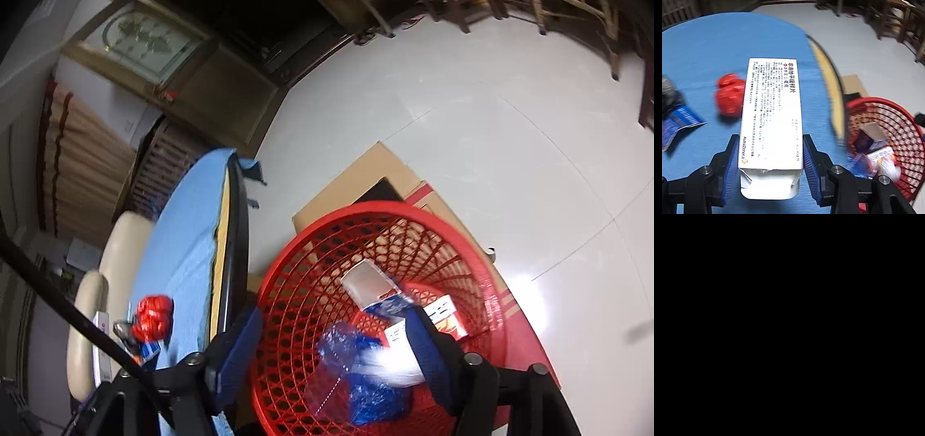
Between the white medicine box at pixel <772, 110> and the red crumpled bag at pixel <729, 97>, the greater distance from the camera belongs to the red crumpled bag.
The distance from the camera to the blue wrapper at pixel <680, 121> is 0.215 metres.
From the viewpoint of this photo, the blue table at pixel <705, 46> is 0.389 metres away.
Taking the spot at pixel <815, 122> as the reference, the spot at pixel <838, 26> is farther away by 1.465 metres.
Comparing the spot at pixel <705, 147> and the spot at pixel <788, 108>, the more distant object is the spot at pixel <705, 147>.
